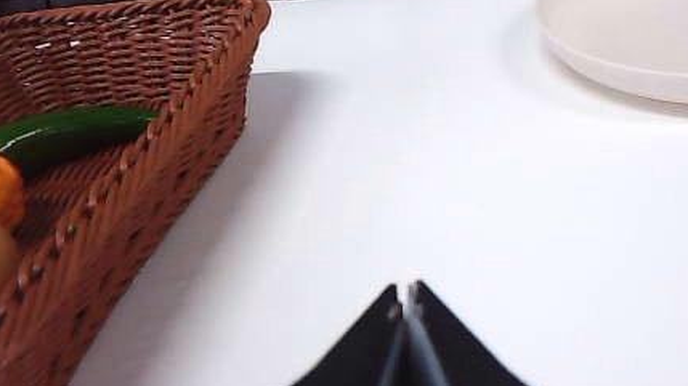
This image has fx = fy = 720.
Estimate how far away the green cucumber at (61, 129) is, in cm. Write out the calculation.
True size ≈ 2.6 cm
Edge pixels: (55, 111), (73, 159)
Size in pixels = √((73 − 55)² + (159 − 111)²) = 51 px
Distance from the camera = focal length × true size ÷ size in pixels = 720 × 2.6 ÷ 51 = 36.7 cm
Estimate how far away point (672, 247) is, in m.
0.28
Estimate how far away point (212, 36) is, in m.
0.42
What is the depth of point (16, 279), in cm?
22.3
